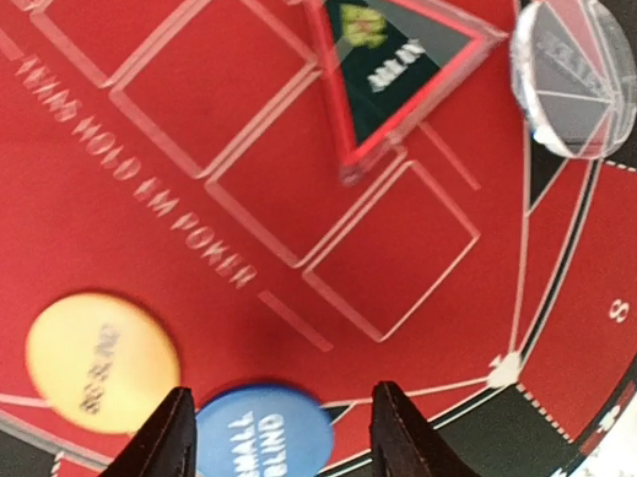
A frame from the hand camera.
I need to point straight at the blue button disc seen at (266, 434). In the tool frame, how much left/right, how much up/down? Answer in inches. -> 0.2 to the left, 1.4 down
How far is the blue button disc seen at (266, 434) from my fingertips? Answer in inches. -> 1.5
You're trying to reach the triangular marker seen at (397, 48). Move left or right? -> right
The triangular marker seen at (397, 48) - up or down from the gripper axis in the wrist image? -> up
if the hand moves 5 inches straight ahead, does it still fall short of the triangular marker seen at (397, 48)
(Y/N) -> N.
